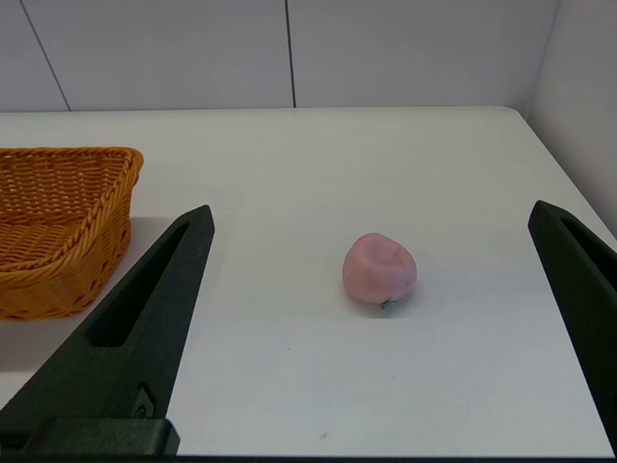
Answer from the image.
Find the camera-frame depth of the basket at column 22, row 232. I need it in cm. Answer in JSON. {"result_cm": 45.5}
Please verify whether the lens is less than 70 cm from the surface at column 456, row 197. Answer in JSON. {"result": true}
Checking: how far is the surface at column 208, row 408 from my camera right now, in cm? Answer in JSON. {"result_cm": 28.4}
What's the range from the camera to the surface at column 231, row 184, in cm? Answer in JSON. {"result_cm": 51.6}
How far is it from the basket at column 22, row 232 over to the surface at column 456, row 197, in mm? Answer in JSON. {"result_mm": 472}
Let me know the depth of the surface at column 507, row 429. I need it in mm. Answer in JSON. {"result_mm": 254}
